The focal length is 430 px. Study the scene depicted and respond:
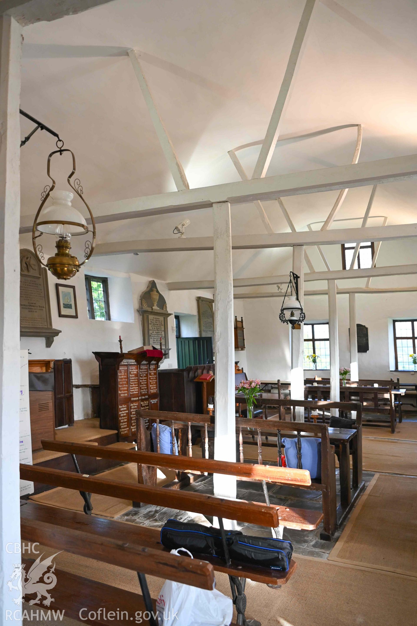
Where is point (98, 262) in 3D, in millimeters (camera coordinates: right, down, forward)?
(-2000, -920, 7895)

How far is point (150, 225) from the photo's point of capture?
7.83 metres

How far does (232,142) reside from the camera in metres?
6.22

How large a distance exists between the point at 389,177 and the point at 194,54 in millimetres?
2209

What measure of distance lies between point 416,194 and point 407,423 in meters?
4.93

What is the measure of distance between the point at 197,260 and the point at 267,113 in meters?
5.17

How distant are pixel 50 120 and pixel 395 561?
16.8 feet

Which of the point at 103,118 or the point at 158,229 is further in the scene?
the point at 158,229

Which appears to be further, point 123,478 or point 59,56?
point 123,478

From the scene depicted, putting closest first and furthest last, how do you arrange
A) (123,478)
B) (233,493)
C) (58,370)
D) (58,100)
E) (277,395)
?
(233,493), (58,100), (123,478), (58,370), (277,395)

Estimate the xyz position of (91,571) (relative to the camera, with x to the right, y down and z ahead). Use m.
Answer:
(-0.80, 1.77, 2.97)

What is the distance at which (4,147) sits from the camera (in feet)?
5.62

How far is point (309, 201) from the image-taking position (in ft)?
30.3

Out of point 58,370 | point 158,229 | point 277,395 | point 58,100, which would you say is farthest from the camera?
point 277,395

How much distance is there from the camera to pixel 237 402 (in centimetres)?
651

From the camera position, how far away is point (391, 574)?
2.90 metres

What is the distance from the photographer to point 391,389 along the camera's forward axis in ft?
28.8

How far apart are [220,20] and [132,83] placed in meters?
1.17

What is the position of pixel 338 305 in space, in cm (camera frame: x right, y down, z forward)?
(391, -24, 1301)

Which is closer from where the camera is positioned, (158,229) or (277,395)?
(158,229)

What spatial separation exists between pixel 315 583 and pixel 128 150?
499 cm

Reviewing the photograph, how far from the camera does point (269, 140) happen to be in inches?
146

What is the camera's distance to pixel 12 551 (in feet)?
5.24
